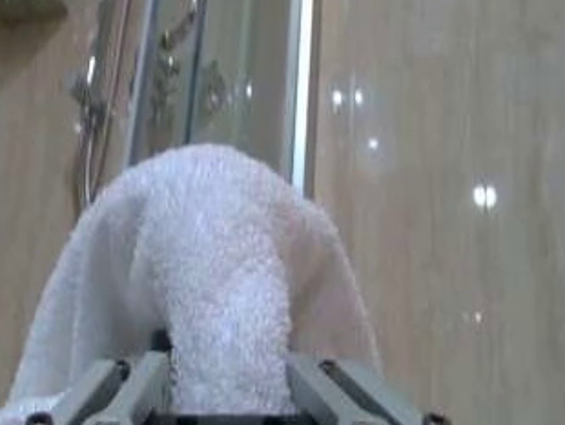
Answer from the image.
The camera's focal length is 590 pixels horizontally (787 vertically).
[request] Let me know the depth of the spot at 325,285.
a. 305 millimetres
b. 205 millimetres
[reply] b.
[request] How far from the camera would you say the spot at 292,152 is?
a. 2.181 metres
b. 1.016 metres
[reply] b.
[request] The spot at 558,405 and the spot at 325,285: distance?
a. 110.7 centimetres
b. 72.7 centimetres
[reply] b.
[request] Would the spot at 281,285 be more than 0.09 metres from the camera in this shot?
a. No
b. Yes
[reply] b.
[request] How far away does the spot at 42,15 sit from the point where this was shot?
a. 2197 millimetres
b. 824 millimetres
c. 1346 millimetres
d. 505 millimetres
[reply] c.
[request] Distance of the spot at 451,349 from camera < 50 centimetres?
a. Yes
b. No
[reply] b.
